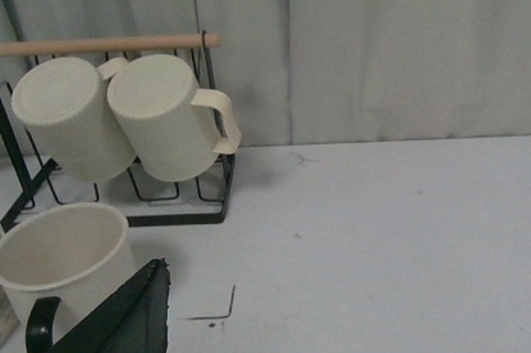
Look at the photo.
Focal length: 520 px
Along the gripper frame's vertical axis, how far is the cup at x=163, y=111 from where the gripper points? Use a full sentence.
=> The up/down offset of the cup at x=163, y=111 from the tool axis, in the end effector's frame, is 11.6 cm down.
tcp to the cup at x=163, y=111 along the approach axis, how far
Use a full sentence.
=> The approach-axis offset between the TCP and the cup at x=163, y=111 is 30.3 cm.
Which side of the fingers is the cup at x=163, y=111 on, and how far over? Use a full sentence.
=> The off-center distance of the cup at x=163, y=111 from the gripper centerline is 13.5 cm left.
